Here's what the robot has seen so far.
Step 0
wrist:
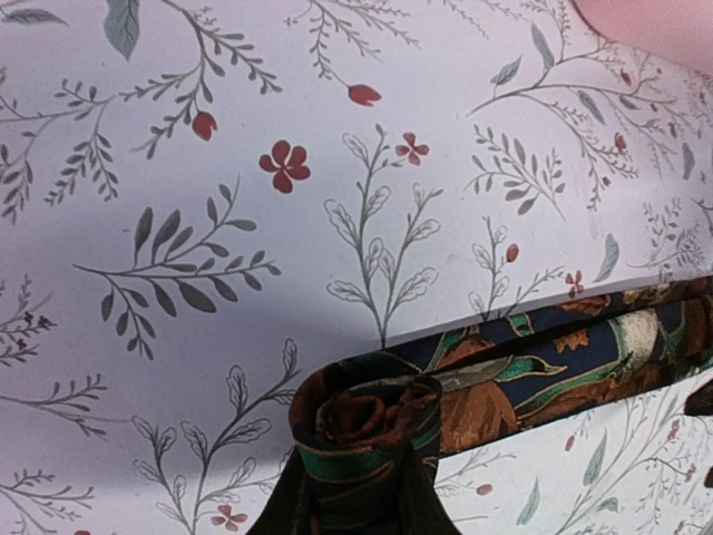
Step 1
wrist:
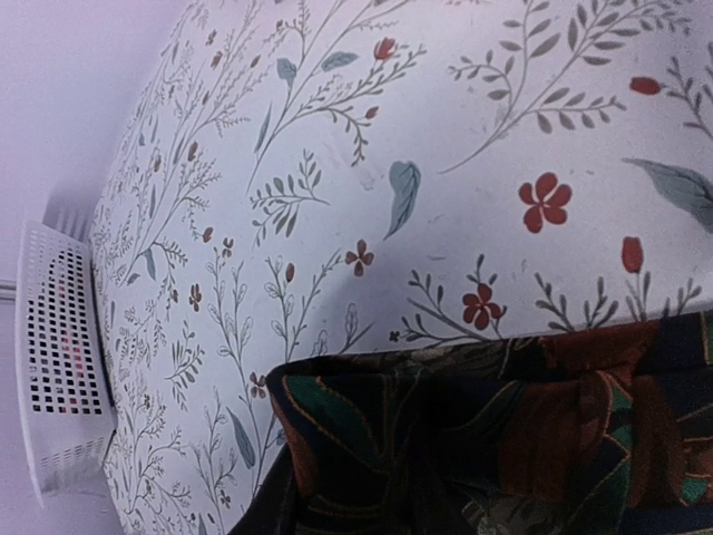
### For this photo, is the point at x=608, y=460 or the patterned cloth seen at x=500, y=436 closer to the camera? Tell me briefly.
The point at x=608, y=460, I think.

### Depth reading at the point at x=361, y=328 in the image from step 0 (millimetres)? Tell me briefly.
About 124mm from the camera.

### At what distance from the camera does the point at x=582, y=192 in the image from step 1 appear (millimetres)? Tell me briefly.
Estimated at 91mm.

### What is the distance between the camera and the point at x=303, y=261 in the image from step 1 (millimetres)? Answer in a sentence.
I'd estimate 158mm.

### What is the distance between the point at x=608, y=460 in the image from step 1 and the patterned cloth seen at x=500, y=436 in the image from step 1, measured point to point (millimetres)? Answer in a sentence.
That's roughly 30mm.

